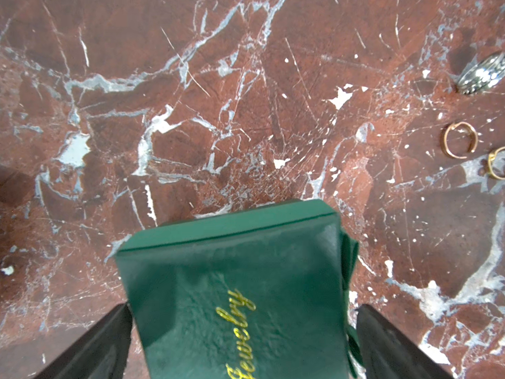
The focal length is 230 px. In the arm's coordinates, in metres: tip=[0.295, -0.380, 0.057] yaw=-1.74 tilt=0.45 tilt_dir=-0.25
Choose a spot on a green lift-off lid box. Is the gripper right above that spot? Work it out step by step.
Green lift-off lid box: pixel (238, 285)
Where the gripper would land: (246, 317)
Gap right in the image ≈ -0.003 m
Gap up in the image ≈ 0.017 m
Image right, in the arm's axes = (cos(yaw), sin(yaw)) = (cos(-1.74), sin(-1.74)) = (-0.168, -0.986)
Image up, in the arm's axes = (-sin(yaw), cos(yaw)) = (0.986, -0.168)
Move = gap right × image right + gap up × image up = -0.003 × (-0.168, -0.986) + 0.017 × (0.986, -0.168) = (0.017, 0.000) m
New position = tip + move = (0.295, -0.380) + (0.017, 0.000) = (0.312, -0.380) m
Distance to move = √(0.017² + 0.000²) = 0.017 m
Lined up (within 0.02 m)? 0.017 < 0.02, so yes
